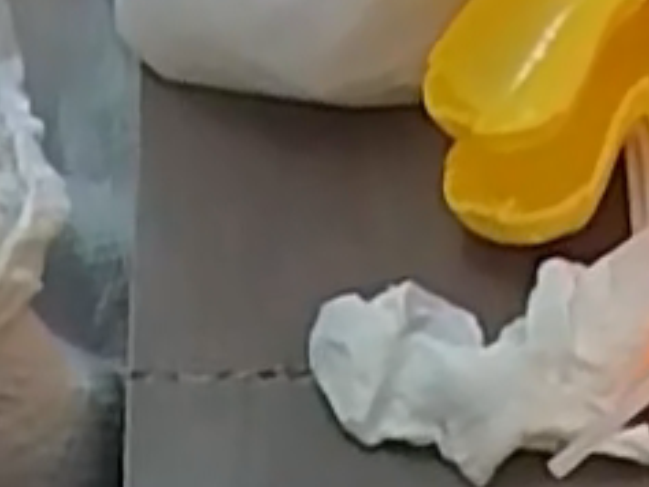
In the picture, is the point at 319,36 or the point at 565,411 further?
the point at 319,36

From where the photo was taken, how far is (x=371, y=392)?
0.370m

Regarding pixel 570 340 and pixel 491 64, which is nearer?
pixel 570 340

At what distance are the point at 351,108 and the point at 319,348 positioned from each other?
0.110m

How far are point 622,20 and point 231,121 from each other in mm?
123

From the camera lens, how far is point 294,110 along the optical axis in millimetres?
474

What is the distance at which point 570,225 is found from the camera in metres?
0.401

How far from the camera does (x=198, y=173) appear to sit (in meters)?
0.466

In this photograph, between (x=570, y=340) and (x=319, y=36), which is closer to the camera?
(x=570, y=340)

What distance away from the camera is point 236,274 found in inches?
16.99

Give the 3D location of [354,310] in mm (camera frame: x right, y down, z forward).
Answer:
(7, 15, 381)

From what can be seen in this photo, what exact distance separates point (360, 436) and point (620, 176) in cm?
9.9

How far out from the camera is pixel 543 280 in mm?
384

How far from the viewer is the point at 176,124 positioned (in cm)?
48.4

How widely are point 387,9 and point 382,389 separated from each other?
124 millimetres

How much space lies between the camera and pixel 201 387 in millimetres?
388

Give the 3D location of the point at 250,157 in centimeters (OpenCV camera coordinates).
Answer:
(-2.1, -2.5, 46.6)

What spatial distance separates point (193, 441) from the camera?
382mm

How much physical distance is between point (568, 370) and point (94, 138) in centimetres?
26.0

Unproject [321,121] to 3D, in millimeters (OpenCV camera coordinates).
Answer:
(-1, -35, 472)

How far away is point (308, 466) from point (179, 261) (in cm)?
9.2
